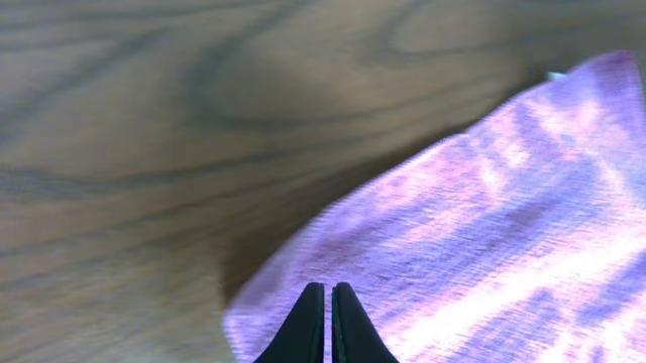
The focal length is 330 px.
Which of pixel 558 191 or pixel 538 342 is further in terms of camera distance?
pixel 558 191

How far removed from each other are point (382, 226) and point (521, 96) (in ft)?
0.445

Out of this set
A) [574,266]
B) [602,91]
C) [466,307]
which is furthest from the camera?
[602,91]

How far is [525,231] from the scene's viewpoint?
7.05 inches

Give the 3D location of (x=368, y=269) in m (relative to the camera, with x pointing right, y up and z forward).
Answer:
(0.020, -0.040, 0.149)

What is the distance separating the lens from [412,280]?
15.4 centimetres

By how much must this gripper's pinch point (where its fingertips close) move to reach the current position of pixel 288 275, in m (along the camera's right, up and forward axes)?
(-0.015, -0.006, 0.045)

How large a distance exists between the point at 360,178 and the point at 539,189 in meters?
0.108

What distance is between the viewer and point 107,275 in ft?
0.440

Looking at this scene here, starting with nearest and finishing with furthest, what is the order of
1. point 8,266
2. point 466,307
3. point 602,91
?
1. point 8,266
2. point 466,307
3. point 602,91

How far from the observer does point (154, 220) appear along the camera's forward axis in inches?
5.63

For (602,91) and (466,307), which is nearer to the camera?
(466,307)

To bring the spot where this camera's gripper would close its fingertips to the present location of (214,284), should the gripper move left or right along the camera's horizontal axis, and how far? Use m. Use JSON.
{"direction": "left", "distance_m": 0.048}

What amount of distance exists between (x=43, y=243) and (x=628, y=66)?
364 mm

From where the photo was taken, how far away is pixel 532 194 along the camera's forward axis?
0.188 m

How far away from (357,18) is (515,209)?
14.1cm

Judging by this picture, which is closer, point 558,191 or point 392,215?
point 392,215

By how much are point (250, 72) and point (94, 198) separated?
3.62 inches

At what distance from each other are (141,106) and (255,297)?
0.333ft

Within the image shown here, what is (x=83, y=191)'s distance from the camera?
13.8 centimetres

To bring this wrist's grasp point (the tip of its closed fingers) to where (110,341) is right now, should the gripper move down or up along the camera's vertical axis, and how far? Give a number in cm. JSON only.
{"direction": "down", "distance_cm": 3.0}

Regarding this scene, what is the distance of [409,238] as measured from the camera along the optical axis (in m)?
0.159

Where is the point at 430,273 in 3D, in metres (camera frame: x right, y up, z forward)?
(0.051, -0.044, 0.157)

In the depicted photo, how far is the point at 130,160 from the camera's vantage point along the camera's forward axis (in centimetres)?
14.5

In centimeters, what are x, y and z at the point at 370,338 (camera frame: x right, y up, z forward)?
(0.9, -3.0, 6.2)

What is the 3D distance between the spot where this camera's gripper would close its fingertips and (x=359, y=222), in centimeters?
6.1

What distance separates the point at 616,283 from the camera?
19.7 cm
